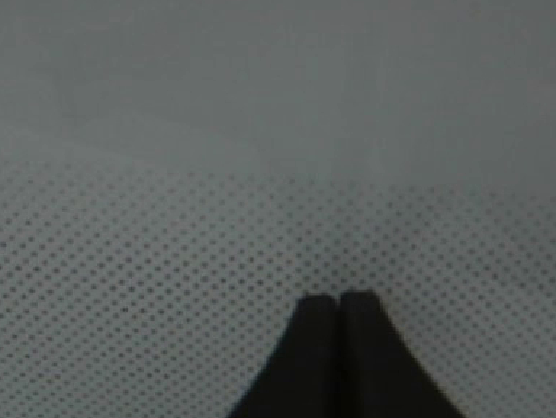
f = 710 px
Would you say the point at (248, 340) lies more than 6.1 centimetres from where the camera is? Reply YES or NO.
YES.
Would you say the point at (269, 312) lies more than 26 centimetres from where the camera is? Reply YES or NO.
NO.
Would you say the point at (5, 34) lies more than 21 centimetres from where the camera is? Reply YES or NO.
NO.
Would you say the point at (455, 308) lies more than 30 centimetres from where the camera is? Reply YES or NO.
NO.
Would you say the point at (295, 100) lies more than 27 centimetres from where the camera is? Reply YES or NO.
NO.
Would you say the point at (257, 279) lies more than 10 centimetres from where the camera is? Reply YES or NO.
YES.
